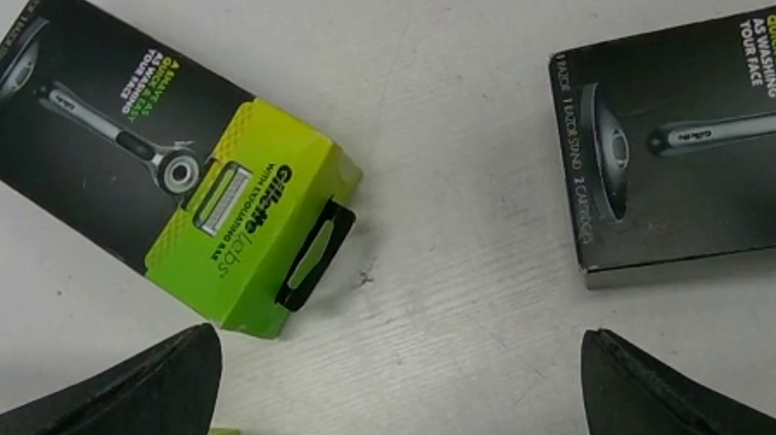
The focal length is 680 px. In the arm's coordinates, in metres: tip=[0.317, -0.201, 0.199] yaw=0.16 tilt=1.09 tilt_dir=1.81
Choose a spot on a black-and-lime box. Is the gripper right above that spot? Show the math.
Black-and-lime box: pixel (204, 185)
Spot straight below the gripper: (474, 373)
Gap right in the picture ≈ -0.117 m
Gap up in the picture ≈ 0.080 m
Picture right, in the arm's axes = (cos(yaw), sin(yaw)) = (cos(0.16), sin(0.16)) = (0.987, 0.159)
Picture up, in the arm's axes = (-sin(yaw), cos(yaw)) = (-0.159, 0.987)
Move = gap right × picture right + gap up × picture up = -0.117 × (0.987, 0.159) + 0.080 × (-0.159, 0.987) = (-0.128, 0.060) m
Goal = tip + move = (0.317, -0.201) + (-0.128, 0.060) = (0.189, -0.141) m
Length of the move = √((-0.128)² + 0.060²) = 0.141 m
Lined up (within 0.02 m)? 0.141 ≥ 0.02, so no
